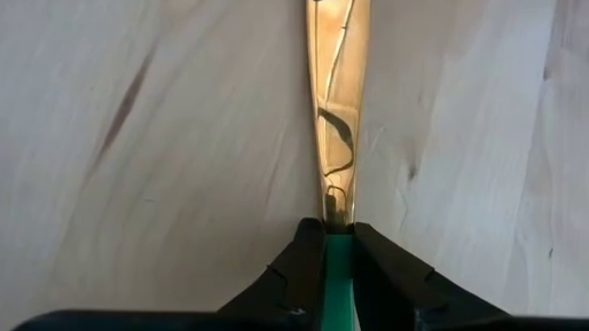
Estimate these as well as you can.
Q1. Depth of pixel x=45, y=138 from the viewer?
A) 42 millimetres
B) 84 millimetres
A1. B)

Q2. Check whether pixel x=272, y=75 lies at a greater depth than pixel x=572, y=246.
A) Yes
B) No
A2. B)

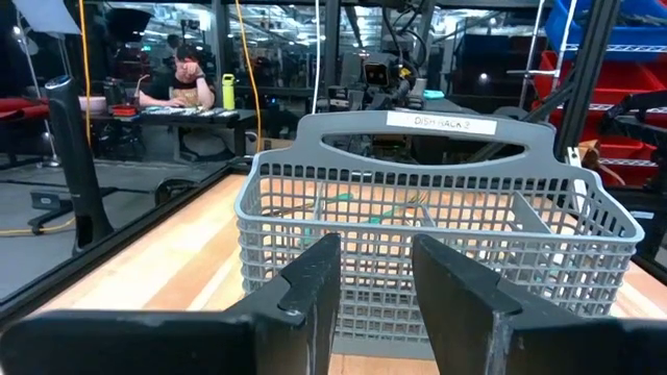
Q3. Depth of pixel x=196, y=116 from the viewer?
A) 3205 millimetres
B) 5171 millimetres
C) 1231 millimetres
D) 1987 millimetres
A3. D)

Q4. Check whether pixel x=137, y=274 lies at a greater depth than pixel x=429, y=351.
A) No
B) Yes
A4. B)

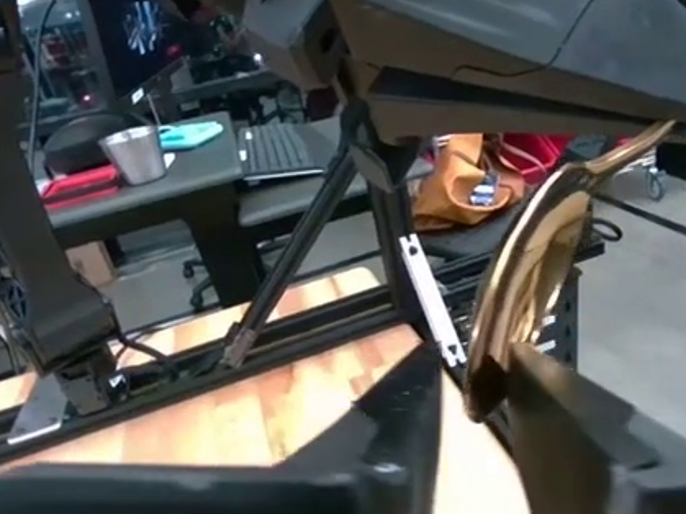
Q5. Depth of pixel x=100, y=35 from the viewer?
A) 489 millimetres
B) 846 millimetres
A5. B)

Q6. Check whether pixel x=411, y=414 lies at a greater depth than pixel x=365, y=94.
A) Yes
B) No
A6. B)

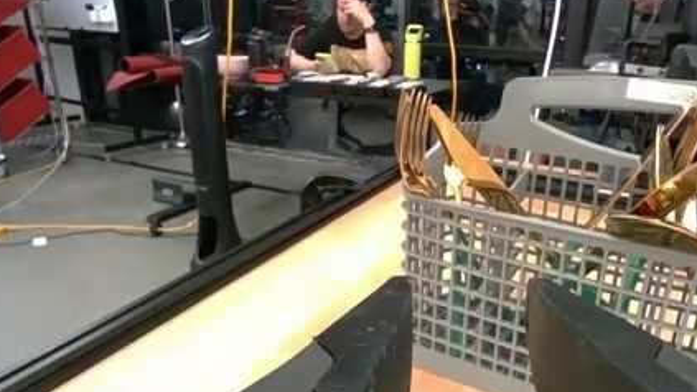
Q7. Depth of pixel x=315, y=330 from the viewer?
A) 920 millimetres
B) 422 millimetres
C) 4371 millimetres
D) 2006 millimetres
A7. B)

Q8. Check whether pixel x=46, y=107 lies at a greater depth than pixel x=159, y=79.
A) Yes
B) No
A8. A)

